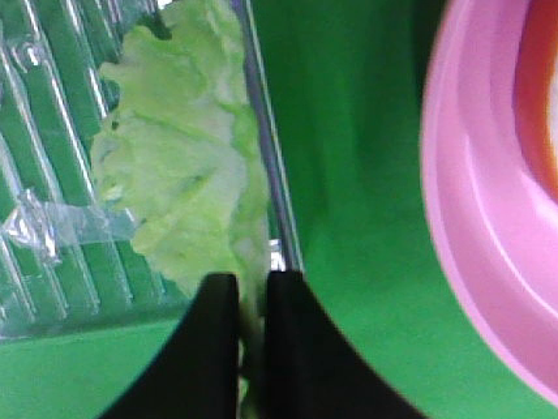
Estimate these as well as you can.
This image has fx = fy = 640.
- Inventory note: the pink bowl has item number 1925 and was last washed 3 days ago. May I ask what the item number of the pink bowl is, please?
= Item number 1925.
- Point [217, 20] is how far from the camera in cm? Just the number.
= 16.0
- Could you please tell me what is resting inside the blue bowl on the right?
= The bowl on the right is actually pink, and it holds something reddish-orange that is only partly in view.
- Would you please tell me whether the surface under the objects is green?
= Yes, the surface under the objects is green.
- Estimate how far from the lens point [214, 252] is. Use cm. Just the number.
= 18.9
- I'd like the distance from the camera to point [325, 81]. Use cm. Just the number.
= 17.4
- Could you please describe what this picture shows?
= A pale, ruffled leaf lies over a clear ridged item beside a rounded dish, with dark, blurry gripper parts at the bottom edge.
